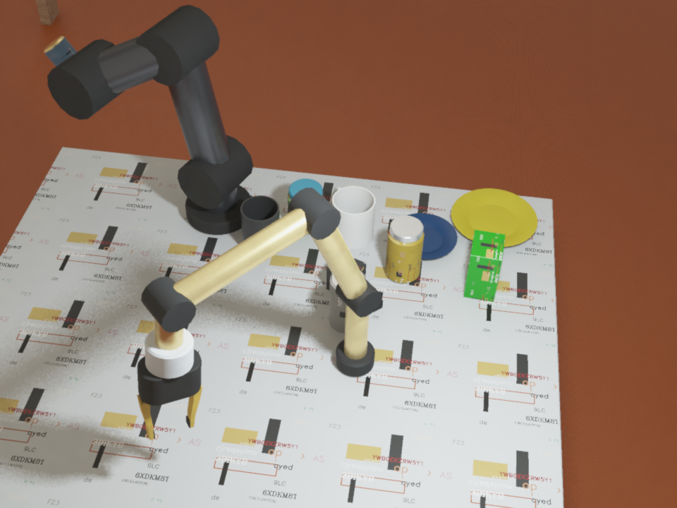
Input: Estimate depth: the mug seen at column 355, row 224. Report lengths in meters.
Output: 1.87
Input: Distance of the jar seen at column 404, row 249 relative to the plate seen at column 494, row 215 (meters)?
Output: 0.31
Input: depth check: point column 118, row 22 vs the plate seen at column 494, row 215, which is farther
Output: point column 118, row 22
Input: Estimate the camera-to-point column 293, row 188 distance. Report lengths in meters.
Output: 1.90
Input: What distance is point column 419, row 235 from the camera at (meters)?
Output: 1.77
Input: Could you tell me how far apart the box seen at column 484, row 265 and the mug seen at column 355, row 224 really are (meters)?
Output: 0.28
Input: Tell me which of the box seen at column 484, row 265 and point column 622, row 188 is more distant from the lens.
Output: point column 622, row 188
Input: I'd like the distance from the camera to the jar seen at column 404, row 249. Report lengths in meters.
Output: 1.78
